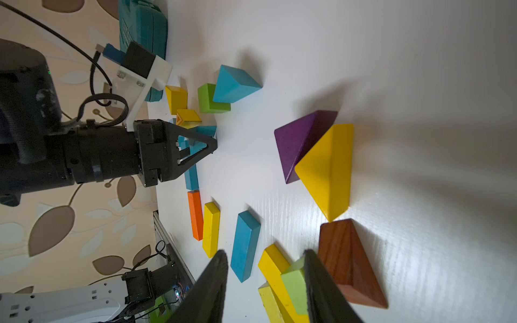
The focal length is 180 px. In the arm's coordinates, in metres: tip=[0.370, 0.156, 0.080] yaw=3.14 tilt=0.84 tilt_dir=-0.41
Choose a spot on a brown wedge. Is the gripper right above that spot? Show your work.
Brown wedge: pixel (349, 260)
Spot straight below the gripper: (328, 216)
Error right in the image ≈ 0.025 m
Error up in the image ≈ -0.014 m
Image right, in the arm's axes = (cos(yaw), sin(yaw)) = (cos(3.14), sin(3.14)) = (-1.000, 0.002)
Image up, in the arm's axes = (-sin(yaw), cos(yaw)) = (-0.002, -1.000)
Move = error right * image right + error up * image up = 0.025 * (-1.000, 0.002) + (-0.014) * (-0.002, -1.000) = (-0.025, 0.014) m
Target = tip + move = (0.370, 0.156) + (-0.025, 0.014) = (0.345, 0.170) m
Length of the move = sqrt((-0.025)^2 + 0.014^2) = 0.029 m
Lined up (within 0.02 m)? 0.029 >= 0.02, so no
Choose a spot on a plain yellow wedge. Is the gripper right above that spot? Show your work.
Plain yellow wedge: pixel (327, 171)
Spot straight below the gripper: (328, 216)
Error right in the image ≈ 0.011 m
Error up in the image ≈ 0.040 m
Image right, in the arm's axes = (cos(yaw), sin(yaw)) = (cos(3.14), sin(3.14)) = (-1.000, 0.002)
Image up, in the arm's axes = (-sin(yaw), cos(yaw)) = (-0.002, -1.000)
Move = error right * image right + error up * image up = 0.011 * (-1.000, 0.002) + 0.040 * (-0.002, -1.000) = (-0.011, -0.040) m
Target = tip + move = (0.370, 0.156) + (-0.011, -0.040) = (0.359, 0.116) m
Length of the move = sqrt((-0.011)^2 + (-0.040)^2) = 0.041 m
Lined up (within 0.02 m)? 0.041 >= 0.02, so no
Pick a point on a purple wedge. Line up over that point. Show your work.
Purple wedge: pixel (302, 145)
Spot straight below the gripper: (328, 216)
Error right in the image ≈ -0.007 m
Error up in the image ≈ 0.054 m
Image right, in the arm's axes = (cos(yaw), sin(yaw)) = (cos(3.14), sin(3.14)) = (-1.000, 0.002)
Image up, in the arm's axes = (-sin(yaw), cos(yaw)) = (-0.002, -1.000)
Move = error right * image right + error up * image up = -0.007 * (-1.000, 0.002) + 0.054 * (-0.002, -1.000) = (0.007, -0.054) m
Target = tip + move = (0.370, 0.156) + (0.007, -0.054) = (0.377, 0.102) m
Length of the move = sqrt(0.007^2 + (-0.054)^2) = 0.054 m
Already lined up (within 0.02 m)? 0.054 >= 0.02, so no
